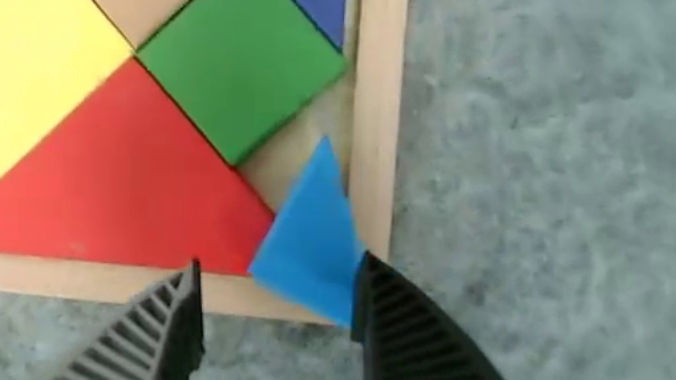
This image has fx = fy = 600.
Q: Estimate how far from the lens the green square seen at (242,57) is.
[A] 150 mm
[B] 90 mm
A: A
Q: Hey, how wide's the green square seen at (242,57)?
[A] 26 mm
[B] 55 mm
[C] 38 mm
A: C
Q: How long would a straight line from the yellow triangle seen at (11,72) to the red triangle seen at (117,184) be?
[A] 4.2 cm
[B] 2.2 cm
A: A
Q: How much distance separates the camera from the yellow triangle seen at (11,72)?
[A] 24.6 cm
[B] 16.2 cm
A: B
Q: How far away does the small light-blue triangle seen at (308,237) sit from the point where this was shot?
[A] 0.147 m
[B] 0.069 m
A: A
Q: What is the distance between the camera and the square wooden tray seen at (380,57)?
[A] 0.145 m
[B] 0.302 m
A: A
